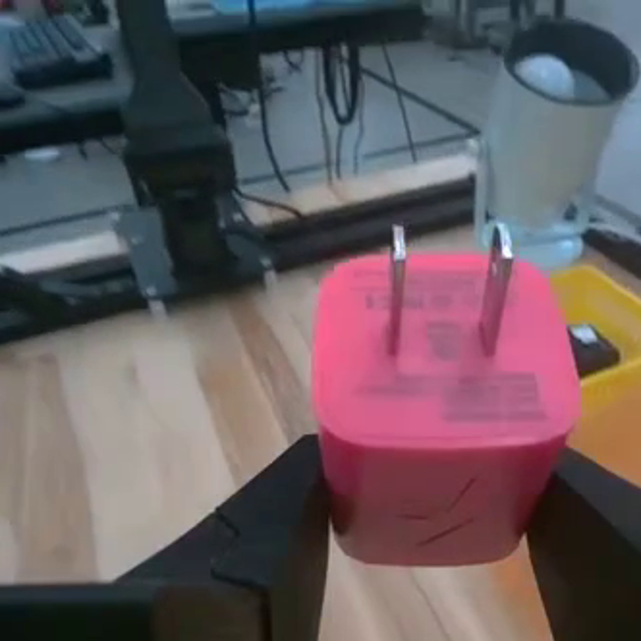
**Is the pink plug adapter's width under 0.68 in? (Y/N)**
N

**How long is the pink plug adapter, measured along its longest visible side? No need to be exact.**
2 in or so.

